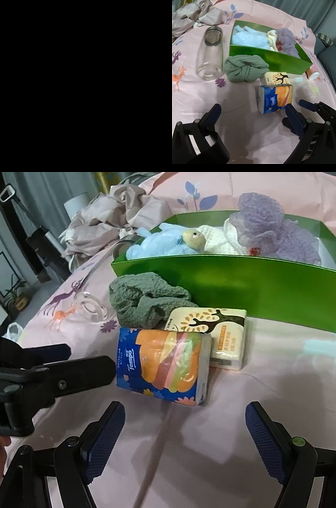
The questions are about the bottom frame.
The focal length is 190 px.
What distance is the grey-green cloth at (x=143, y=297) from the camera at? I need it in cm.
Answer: Maybe 18.8 cm.
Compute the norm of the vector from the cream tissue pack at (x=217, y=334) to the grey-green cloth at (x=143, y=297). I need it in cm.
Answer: My estimate is 8.5 cm.
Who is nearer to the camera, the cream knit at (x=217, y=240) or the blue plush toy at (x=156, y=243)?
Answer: the blue plush toy
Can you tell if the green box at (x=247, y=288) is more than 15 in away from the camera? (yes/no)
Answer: no
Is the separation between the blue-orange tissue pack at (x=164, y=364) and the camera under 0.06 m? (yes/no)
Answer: no
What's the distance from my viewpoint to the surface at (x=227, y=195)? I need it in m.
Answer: About 0.374 m from the camera.
